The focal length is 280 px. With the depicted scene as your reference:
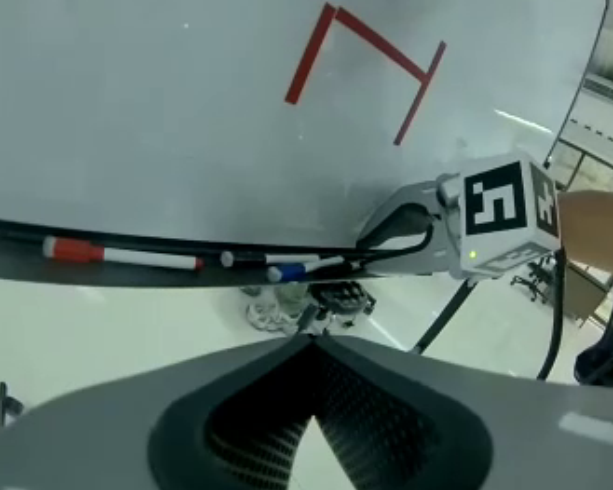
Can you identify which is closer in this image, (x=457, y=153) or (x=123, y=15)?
(x=123, y=15)

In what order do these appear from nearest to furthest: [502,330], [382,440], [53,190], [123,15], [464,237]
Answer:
[382,440] < [123,15] < [53,190] < [464,237] < [502,330]

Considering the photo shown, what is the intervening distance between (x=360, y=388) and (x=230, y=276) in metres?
0.18

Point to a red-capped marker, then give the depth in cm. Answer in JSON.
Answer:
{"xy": [118, 258], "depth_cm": 18.3}

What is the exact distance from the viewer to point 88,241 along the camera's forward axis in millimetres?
177

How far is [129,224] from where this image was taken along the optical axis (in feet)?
0.63

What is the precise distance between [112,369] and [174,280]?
1002mm

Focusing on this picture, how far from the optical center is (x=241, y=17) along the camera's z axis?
0.14 metres

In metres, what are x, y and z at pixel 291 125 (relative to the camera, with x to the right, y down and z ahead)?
(-0.012, -0.096, 0.212)

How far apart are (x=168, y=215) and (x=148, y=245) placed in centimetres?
3.0

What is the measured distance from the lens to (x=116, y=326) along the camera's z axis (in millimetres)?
882

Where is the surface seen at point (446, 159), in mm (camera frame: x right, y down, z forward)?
(195, -115, 352)

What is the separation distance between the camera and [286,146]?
8.70 inches

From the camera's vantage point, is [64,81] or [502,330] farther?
[502,330]

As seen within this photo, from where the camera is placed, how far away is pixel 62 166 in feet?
0.47

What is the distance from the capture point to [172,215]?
208mm

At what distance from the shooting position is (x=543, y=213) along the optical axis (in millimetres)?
172

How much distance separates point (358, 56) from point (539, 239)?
20.3 centimetres
